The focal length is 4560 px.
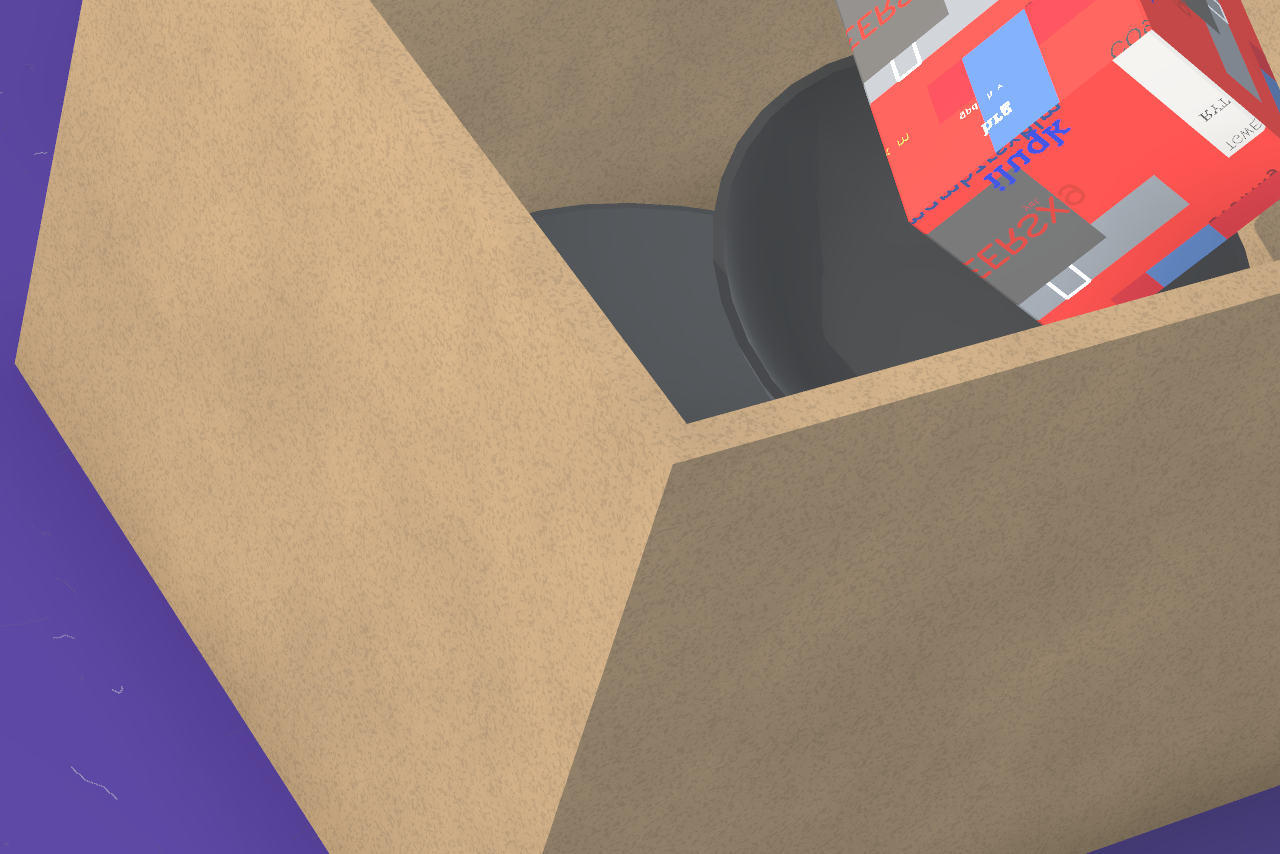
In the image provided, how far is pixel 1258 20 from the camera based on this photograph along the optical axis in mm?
1365

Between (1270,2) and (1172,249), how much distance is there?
0.27 m

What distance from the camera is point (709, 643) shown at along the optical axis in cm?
104.6

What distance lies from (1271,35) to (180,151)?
0.37 metres

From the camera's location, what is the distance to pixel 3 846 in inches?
45.30

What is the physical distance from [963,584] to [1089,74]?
0.411 ft

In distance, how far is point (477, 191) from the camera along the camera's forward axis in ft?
3.38

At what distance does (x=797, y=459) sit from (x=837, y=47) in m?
0.36

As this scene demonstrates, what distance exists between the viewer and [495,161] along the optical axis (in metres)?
1.30

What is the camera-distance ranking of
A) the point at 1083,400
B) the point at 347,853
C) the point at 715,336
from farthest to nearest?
the point at 715,336, the point at 347,853, the point at 1083,400

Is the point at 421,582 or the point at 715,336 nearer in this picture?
the point at 421,582

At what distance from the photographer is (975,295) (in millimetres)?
1216

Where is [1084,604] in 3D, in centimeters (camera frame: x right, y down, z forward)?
(11.0, 4.4, 113.0)

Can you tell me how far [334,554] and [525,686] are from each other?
3.48 inches

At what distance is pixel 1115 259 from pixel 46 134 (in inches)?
14.66

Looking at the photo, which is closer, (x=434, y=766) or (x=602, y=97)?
(x=434, y=766)

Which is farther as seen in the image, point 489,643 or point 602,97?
point 602,97

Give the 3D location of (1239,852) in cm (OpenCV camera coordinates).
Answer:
(16.4, 11.6, 124.7)

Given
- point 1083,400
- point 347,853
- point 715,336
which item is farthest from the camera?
point 715,336

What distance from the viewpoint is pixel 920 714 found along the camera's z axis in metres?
1.13

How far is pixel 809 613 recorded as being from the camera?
106.1cm

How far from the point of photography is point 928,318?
1209 mm

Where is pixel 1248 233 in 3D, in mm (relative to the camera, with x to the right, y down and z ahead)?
(186, -59, 1393)
